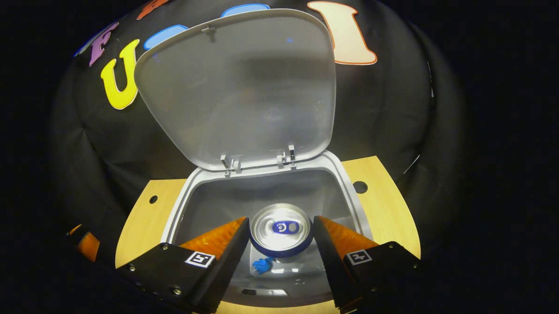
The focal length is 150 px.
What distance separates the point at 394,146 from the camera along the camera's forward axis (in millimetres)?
506

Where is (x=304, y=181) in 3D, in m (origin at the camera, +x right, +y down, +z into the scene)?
(0.037, 0.041, 0.217)

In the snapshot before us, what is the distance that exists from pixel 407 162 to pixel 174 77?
2.770ft

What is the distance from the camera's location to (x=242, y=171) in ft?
0.685

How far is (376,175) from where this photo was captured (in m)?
0.485

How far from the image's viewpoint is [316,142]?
0.182m

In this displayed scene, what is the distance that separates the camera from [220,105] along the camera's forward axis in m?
0.135

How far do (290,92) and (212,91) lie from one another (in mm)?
75

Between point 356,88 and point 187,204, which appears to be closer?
point 187,204

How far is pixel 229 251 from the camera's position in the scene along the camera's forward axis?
0.080 metres

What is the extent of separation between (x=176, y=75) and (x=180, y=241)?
0.209 m

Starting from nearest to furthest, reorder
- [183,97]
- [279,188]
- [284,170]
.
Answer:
[183,97]
[284,170]
[279,188]

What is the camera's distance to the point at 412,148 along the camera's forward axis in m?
0.485

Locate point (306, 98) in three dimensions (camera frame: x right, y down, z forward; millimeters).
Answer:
(26, -66, 136)

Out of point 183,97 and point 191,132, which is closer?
point 183,97

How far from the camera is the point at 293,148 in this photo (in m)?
0.185

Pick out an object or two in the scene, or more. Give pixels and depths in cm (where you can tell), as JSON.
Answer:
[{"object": "white desktop bin", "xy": [176, 209], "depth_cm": 14.7}, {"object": "small blue scrap", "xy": [262, 265], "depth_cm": 24.3}, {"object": "blue pop can", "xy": [281, 228]}]

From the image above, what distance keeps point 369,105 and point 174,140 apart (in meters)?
0.528
